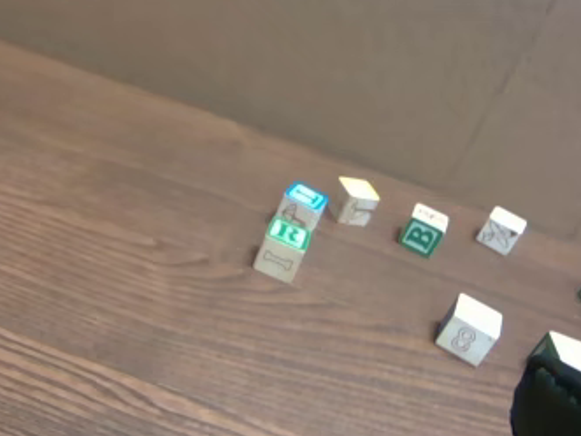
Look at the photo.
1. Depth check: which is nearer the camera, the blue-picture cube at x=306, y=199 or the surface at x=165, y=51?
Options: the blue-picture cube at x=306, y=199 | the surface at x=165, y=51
the blue-picture cube at x=306, y=199
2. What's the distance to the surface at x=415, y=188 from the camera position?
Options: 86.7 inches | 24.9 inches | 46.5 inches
24.9 inches
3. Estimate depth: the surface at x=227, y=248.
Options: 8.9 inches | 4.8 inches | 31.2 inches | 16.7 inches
16.7 inches
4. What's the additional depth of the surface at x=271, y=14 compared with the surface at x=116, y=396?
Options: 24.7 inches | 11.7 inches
11.7 inches
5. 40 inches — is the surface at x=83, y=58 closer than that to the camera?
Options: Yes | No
Yes
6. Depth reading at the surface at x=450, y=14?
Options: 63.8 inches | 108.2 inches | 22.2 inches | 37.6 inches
22.2 inches
